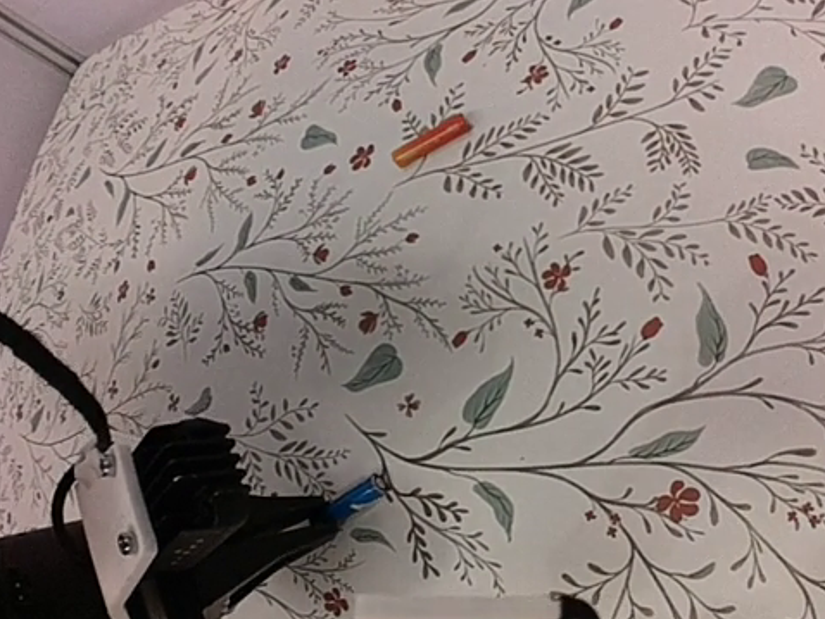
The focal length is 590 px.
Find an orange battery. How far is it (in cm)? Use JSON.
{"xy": [454, 126], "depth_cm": 28.8}
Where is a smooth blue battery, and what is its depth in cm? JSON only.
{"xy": [366, 492], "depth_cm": 25.6}
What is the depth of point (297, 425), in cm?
29.1
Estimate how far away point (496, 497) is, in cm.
23.4
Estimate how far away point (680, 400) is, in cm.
21.2
